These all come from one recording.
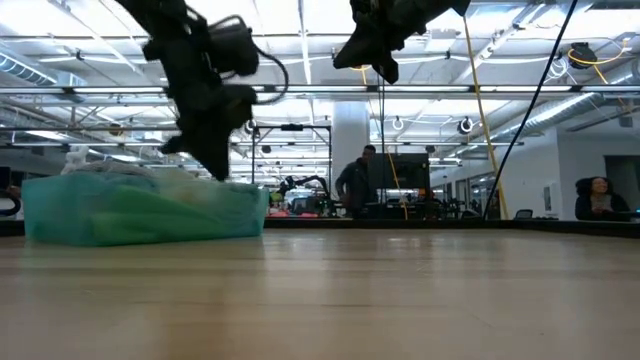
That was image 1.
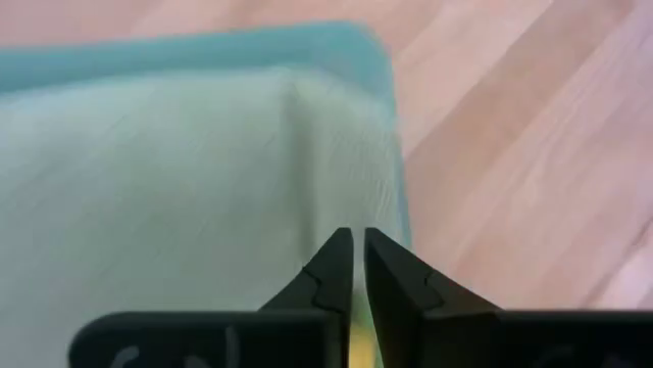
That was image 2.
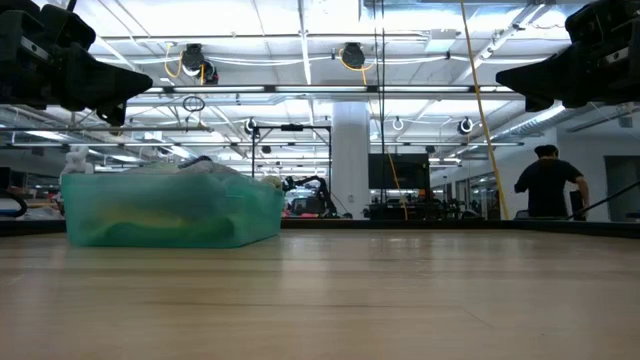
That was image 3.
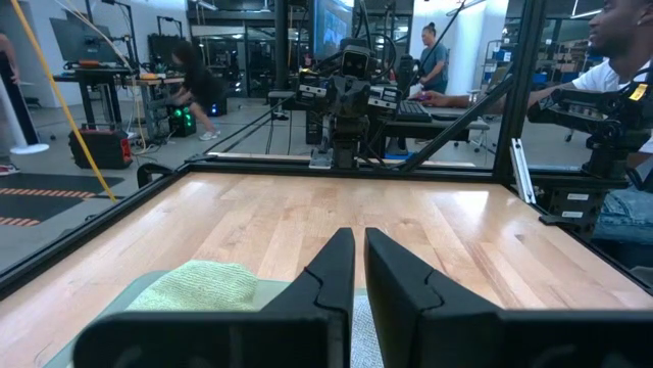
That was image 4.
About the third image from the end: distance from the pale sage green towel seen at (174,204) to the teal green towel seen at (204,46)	0.077 m
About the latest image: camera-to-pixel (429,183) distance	0.734 m
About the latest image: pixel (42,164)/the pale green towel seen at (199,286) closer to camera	The pale green towel seen at (199,286)
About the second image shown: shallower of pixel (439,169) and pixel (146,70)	Pixel (146,70)
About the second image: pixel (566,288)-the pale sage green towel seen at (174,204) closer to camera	The pale sage green towel seen at (174,204)
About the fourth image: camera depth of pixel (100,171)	3.510 m
